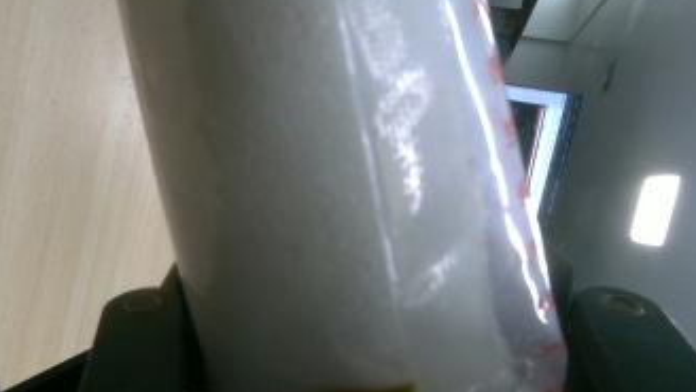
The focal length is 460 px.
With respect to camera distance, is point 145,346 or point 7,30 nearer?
point 145,346

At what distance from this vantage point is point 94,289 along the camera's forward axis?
0.829ft

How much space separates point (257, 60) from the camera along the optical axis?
0.054 meters

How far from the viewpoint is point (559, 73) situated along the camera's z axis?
3159 mm

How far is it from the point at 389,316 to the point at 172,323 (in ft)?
0.106

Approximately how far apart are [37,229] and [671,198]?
3036mm

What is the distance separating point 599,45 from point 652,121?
65.7 cm

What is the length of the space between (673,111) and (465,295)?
3188 millimetres

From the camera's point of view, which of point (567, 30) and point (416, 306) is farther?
point (567, 30)

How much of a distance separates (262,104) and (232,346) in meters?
0.033

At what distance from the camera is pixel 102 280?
0.258 m

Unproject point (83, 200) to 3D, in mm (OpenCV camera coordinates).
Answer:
(-137, 2, 229)

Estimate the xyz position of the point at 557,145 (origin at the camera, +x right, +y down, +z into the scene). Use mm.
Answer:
(1330, -327, 3065)

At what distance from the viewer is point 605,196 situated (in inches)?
117.36

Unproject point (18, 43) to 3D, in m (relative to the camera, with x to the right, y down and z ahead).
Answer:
(-0.132, -0.061, 0.173)

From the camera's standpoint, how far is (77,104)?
0.209 metres

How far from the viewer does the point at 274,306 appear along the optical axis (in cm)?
6.0

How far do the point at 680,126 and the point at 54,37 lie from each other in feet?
10.206

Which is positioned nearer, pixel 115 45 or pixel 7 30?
pixel 7 30

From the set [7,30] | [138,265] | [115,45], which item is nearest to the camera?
[7,30]

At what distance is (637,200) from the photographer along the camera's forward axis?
2.776m

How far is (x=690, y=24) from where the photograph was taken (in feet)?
8.734

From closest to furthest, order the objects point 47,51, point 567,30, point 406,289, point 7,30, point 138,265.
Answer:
point 406,289
point 7,30
point 47,51
point 138,265
point 567,30
